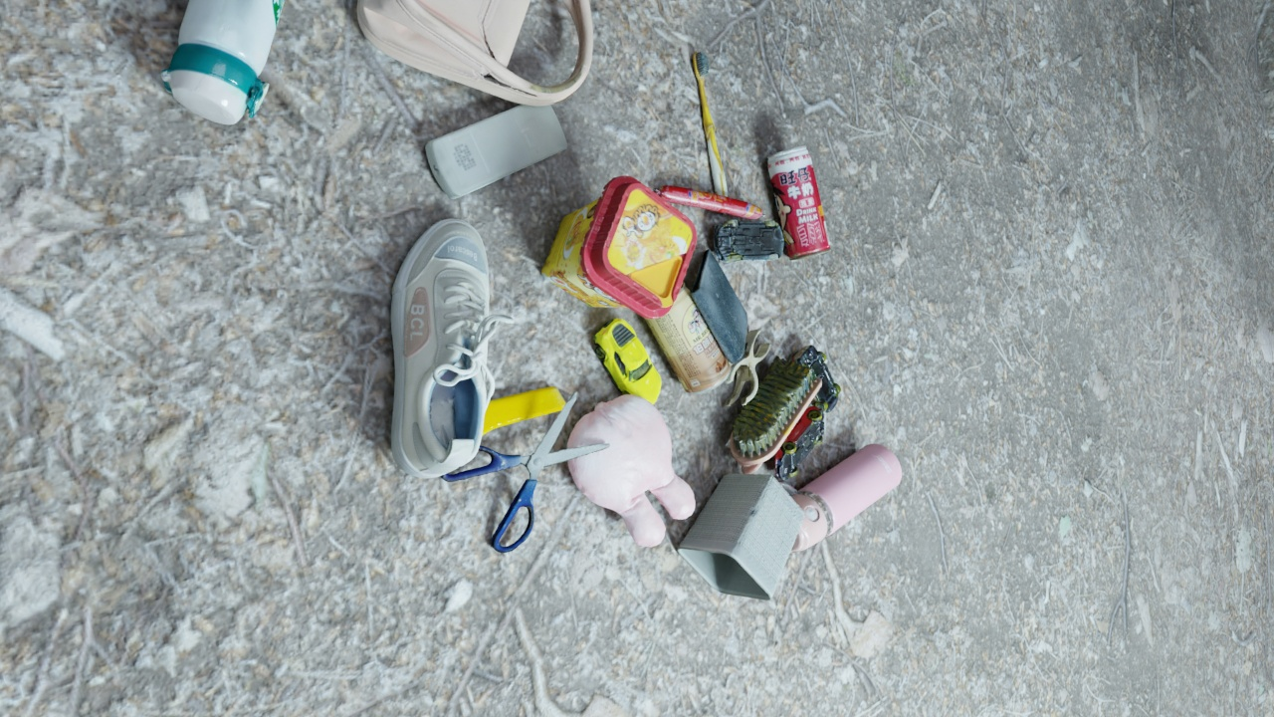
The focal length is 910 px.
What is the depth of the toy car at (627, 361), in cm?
97.5
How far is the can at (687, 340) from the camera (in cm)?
100.4
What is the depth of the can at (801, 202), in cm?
112.8
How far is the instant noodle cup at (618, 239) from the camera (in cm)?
90.8
